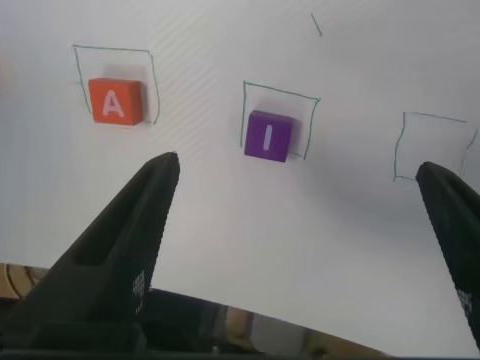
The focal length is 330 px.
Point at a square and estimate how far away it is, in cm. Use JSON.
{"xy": [438, 138], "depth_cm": 22.3}
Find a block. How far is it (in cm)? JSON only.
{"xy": [116, 94], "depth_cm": 22.1}
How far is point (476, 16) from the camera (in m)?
0.193
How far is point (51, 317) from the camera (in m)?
0.061
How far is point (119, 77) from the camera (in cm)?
23.2
